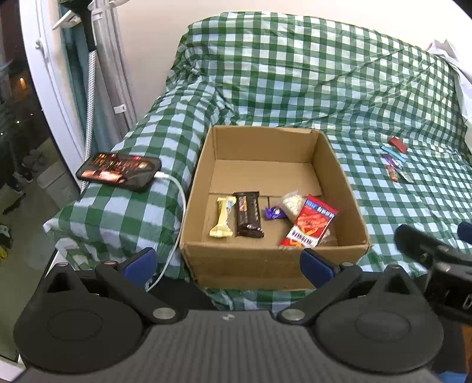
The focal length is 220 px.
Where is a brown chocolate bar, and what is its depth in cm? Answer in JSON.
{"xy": [248, 214], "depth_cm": 42.8}
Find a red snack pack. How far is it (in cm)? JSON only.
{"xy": [310, 225], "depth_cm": 36.7}
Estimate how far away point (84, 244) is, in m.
0.302
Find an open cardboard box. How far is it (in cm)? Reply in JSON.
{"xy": [274, 262], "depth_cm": 29.4}
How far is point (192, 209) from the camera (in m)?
0.356
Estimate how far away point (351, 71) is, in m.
0.612
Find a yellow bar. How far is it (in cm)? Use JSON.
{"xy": [223, 216], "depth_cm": 40.3}
